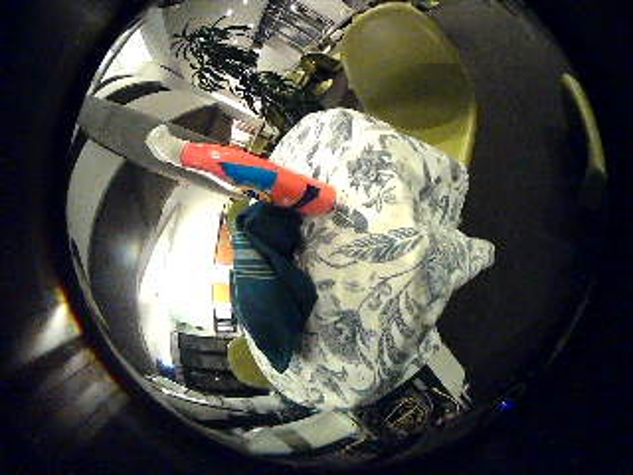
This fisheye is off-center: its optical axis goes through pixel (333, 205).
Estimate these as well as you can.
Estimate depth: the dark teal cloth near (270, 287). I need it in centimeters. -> Approximately 17.2 cm
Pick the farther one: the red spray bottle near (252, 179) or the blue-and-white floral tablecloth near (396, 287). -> The red spray bottle
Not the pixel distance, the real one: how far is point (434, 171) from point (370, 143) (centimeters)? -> Approximately 14.4 cm
